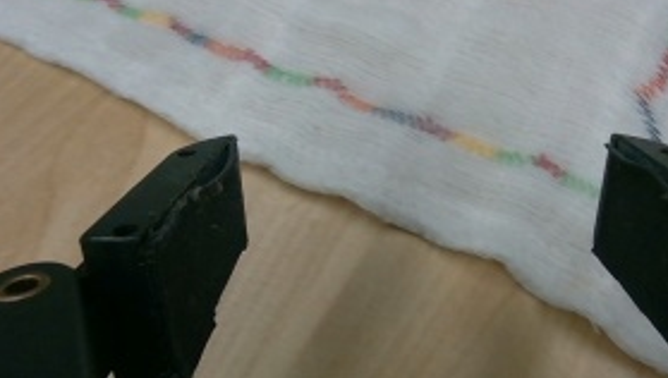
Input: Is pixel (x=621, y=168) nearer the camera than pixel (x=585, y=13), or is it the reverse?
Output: Pixel (x=621, y=168).
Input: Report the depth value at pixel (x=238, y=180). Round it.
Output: ~10 cm.
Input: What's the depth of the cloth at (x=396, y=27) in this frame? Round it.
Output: ~16 cm.
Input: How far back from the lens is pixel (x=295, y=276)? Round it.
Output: ~13 cm.
